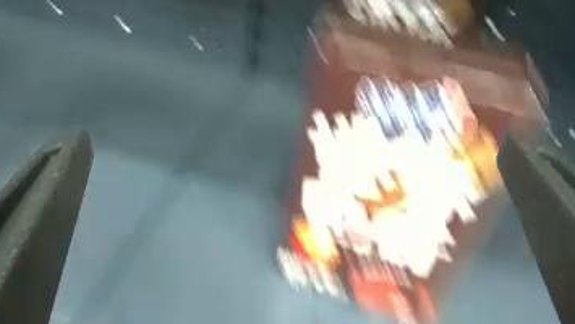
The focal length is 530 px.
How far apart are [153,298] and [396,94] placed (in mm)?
170

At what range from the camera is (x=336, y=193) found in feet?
0.85

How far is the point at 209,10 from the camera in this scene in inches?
17.82

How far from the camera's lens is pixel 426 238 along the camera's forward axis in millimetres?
256

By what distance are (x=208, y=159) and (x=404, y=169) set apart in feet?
0.57

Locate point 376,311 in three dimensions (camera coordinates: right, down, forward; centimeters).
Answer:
(4.9, 8.3, 29.6)

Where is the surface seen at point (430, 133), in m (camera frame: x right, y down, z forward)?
(0.060, -0.012, 0.226)

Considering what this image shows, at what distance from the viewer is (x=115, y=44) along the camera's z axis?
1.524ft

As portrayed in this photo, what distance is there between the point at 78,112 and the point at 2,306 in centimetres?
34.1

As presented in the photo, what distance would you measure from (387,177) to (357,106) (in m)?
0.04

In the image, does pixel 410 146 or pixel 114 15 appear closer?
pixel 410 146

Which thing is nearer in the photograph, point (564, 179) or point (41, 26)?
point (564, 179)

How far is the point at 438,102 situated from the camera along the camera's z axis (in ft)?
0.71

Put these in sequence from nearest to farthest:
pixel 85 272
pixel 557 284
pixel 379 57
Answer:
pixel 557 284 < pixel 379 57 < pixel 85 272

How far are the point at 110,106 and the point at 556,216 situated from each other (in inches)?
14.20

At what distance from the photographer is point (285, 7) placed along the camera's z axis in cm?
43.1

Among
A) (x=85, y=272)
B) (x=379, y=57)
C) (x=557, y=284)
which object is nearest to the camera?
(x=557, y=284)

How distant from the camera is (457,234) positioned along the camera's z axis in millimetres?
250

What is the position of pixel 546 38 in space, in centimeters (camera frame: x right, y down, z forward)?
(18.9, -9.1, 39.4)

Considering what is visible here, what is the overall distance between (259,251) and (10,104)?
0.737 ft

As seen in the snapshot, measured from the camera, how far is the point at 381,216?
257 millimetres

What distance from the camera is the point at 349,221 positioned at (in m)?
0.27
